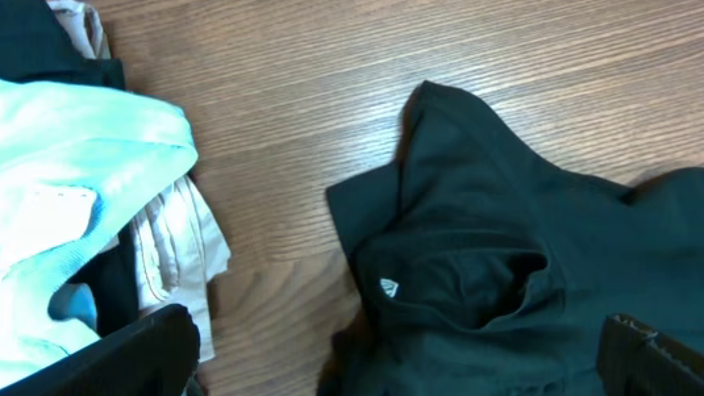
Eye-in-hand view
Suppose the cloth located at [178, 240] gets flicked horizontally so it crosses the whole picture before leaving. Does it go right or left? Answer: Right.
Would turning the camera left reduce the error in centring the dark fabric located at [523, 247]? Answer: No.
Sliding the camera sideways to get the dark fabric located at [523, 247] out of the shot quickest, which way should it move, left or right? Answer: Left.
